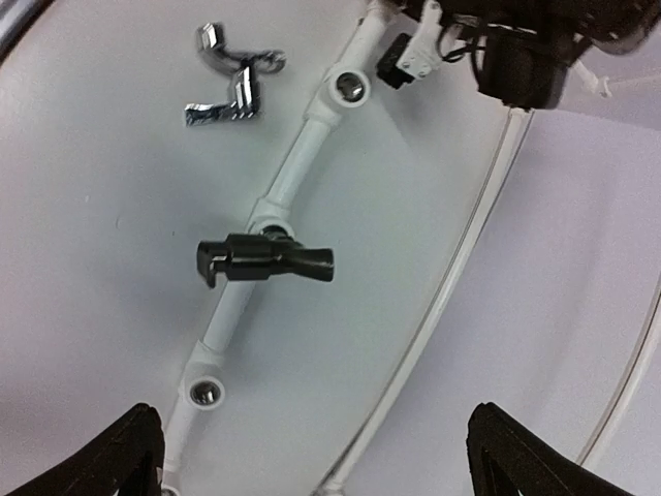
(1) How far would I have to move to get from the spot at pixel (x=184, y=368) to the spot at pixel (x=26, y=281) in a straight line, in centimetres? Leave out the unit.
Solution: 17.8
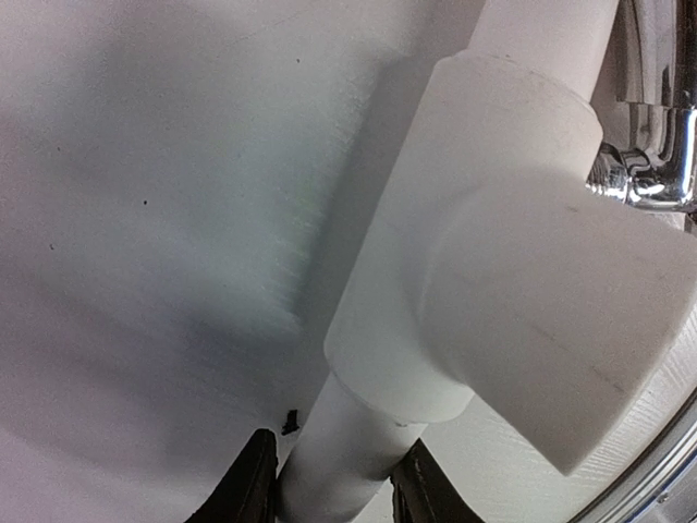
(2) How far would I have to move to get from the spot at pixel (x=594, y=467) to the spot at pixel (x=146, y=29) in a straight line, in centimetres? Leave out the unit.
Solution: 25.5
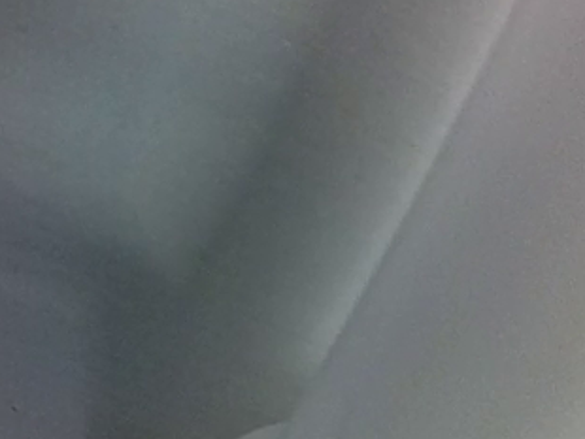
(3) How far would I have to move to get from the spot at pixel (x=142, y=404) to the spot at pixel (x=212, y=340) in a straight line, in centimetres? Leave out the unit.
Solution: 1.5
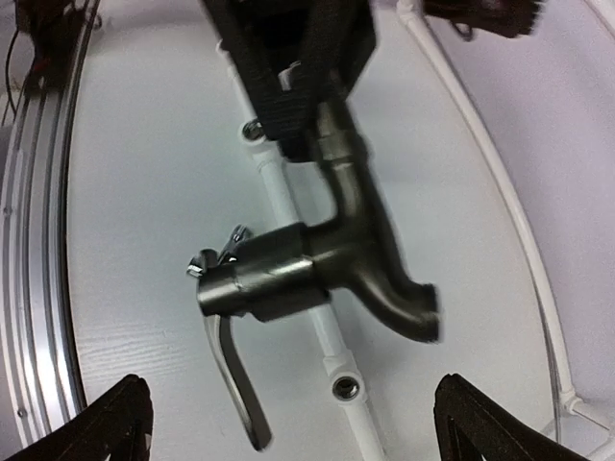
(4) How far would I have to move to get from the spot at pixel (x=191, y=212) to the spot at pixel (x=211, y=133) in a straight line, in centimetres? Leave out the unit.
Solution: 11.5
